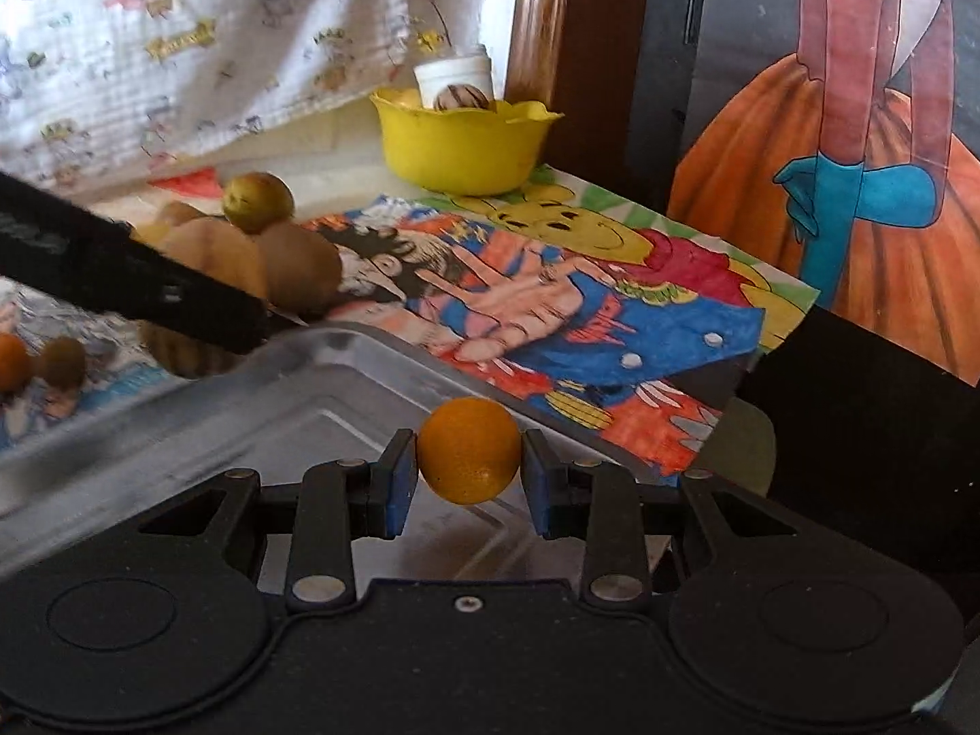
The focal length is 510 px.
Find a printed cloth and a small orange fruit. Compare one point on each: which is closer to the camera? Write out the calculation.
Printed cloth: pixel (147, 9), depth ≈ 32.0 cm
Small orange fruit: pixel (468, 441), depth ≈ 13.0 cm
Compare the depths: 13.0 < 32.0
Answer: small orange fruit
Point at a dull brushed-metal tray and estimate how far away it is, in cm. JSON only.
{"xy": [321, 392], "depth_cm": 22.9}
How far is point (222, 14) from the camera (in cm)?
37.3
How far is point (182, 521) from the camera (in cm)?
7.1
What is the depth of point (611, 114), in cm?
71.5
